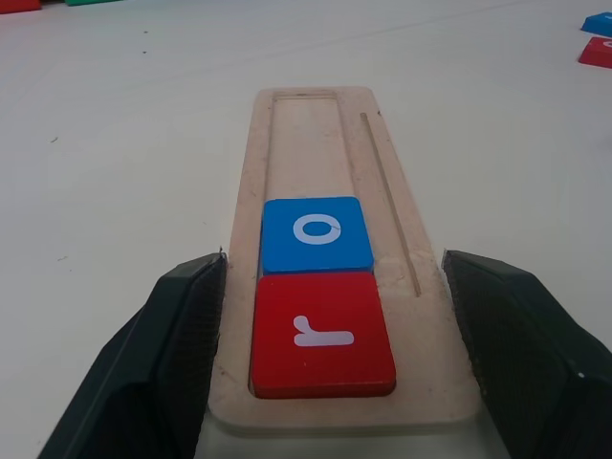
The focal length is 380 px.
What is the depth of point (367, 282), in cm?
10.0
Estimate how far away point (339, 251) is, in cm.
10.8
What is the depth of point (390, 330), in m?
0.094
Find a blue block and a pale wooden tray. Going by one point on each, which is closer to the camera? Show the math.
Blue block: pixel (311, 234), depth ≈ 11.3 cm
Pale wooden tray: pixel (319, 142), depth ≈ 16.6 cm
Depths: 11.3 < 16.6
Answer: blue block
